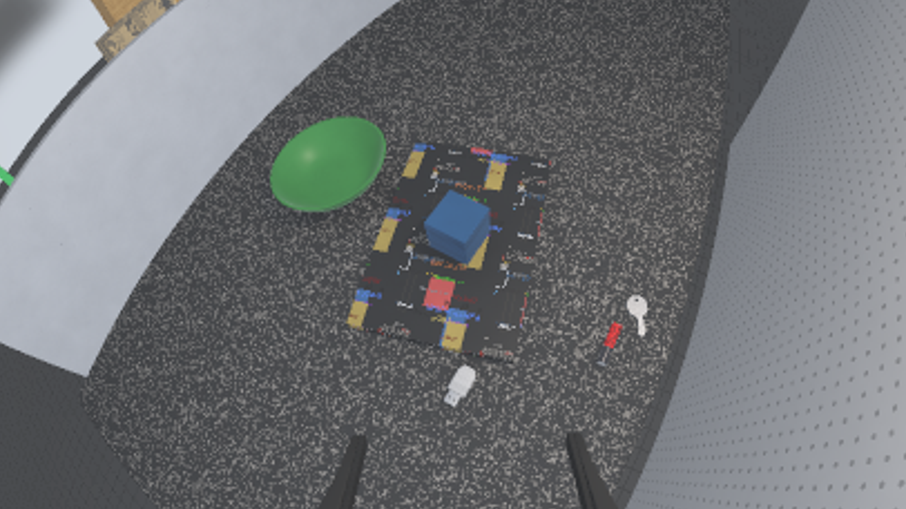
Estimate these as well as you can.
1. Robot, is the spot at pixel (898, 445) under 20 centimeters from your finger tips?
no
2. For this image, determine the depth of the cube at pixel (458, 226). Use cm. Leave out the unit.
37.9
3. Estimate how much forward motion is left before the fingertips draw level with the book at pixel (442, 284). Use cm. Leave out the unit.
27.2
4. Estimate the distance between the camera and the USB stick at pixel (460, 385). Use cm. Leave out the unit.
37.2
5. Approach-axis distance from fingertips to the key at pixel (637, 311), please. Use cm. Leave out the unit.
24.4
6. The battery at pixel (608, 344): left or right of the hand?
right
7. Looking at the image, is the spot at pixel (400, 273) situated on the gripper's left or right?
left
